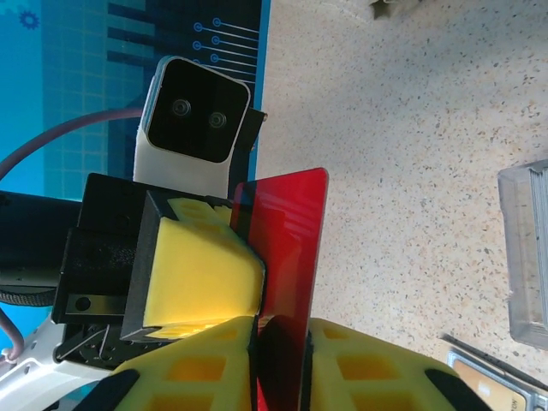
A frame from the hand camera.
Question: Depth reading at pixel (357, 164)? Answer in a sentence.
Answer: Pixel (357, 164) lies at roughly 0.408 m from the camera.

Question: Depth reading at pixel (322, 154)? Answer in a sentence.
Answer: Pixel (322, 154) lies at roughly 0.481 m from the camera.

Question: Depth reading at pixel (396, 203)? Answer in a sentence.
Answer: Pixel (396, 203) lies at roughly 0.347 m from the camera.

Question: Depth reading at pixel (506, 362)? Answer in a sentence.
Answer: Pixel (506, 362) lies at roughly 0.243 m from the camera.

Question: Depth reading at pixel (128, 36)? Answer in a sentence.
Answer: Pixel (128, 36) lies at roughly 0.657 m from the camera.

